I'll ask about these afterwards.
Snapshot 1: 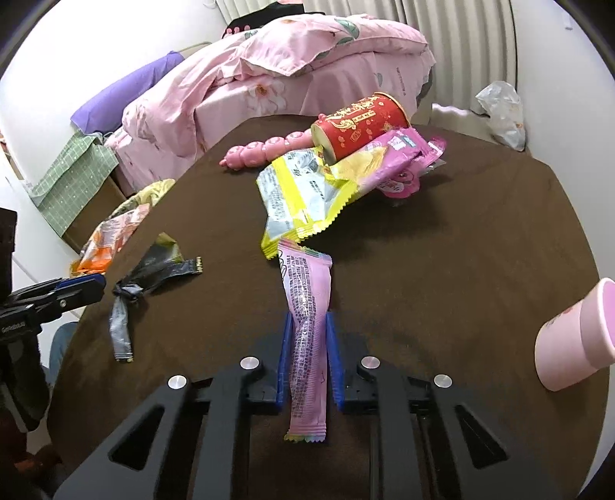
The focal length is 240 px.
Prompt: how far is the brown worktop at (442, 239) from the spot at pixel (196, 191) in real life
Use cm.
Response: 26.1 cm

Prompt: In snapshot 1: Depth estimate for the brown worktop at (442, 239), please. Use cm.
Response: 15.9 cm

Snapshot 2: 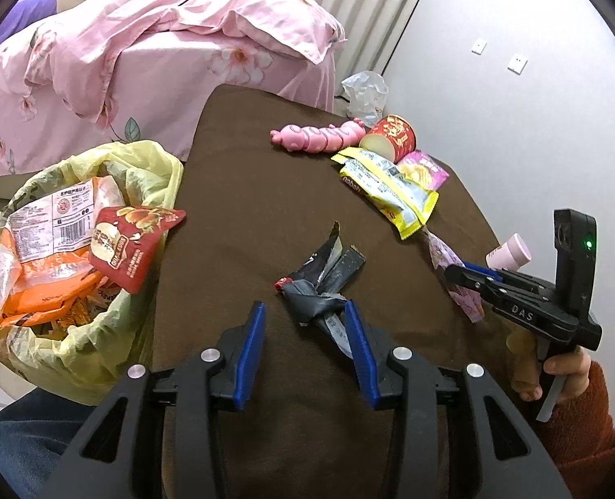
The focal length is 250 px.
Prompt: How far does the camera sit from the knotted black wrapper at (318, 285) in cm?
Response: 16.2 cm

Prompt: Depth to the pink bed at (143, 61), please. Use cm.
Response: 27.9 cm

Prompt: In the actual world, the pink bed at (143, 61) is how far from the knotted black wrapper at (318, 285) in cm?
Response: 48.4 cm

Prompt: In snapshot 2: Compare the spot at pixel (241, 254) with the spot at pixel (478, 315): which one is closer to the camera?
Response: the spot at pixel (241, 254)

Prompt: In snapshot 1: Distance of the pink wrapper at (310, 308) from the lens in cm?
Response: 12.0 cm

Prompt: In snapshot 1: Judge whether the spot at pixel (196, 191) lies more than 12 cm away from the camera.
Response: yes

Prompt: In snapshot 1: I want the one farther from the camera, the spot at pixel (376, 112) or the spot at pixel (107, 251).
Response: the spot at pixel (107, 251)

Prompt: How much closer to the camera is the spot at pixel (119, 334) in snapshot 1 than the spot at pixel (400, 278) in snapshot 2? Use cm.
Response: 7.4 cm

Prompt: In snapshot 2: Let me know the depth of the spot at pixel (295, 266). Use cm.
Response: 17.8 cm

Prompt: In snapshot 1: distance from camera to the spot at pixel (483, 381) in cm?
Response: 9.7 cm

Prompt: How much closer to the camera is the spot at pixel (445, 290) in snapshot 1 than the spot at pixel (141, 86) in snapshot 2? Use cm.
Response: 18.3 cm

